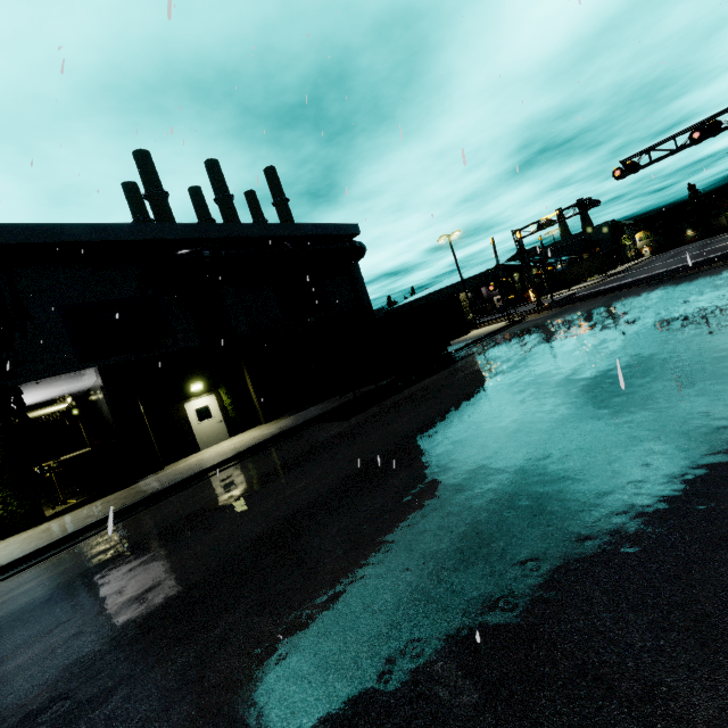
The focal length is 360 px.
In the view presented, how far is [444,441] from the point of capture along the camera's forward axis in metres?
8.26

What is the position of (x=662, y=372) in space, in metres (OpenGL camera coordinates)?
(6.58, -0.19, -8.02)

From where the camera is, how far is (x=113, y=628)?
203 inches

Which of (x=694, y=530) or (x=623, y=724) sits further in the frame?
(x=694, y=530)

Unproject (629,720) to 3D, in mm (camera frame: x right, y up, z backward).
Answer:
(1630, -2189, -2234)

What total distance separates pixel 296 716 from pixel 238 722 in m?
0.55

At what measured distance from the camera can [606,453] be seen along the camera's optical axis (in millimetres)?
5434

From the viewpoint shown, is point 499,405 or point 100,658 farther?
point 499,405

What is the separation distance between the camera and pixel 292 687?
3.25 meters

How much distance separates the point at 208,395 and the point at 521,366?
14.4 meters

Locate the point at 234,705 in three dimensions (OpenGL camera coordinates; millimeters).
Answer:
(-1156, -3061, -3260)

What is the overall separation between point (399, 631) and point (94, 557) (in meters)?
8.31

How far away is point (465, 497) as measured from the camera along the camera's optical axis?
18.1 feet

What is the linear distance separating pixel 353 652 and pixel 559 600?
194cm

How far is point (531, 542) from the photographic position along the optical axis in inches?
161

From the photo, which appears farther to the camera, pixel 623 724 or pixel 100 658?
pixel 100 658

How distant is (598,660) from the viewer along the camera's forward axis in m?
2.63

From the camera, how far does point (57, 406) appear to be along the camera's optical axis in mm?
25109

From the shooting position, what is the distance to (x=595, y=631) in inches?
112

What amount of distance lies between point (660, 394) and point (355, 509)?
613 cm

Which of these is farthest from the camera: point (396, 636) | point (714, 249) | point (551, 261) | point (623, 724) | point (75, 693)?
point (551, 261)

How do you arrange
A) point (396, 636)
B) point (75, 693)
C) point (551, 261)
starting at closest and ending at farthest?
point (396, 636) → point (75, 693) → point (551, 261)

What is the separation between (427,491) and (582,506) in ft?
7.80
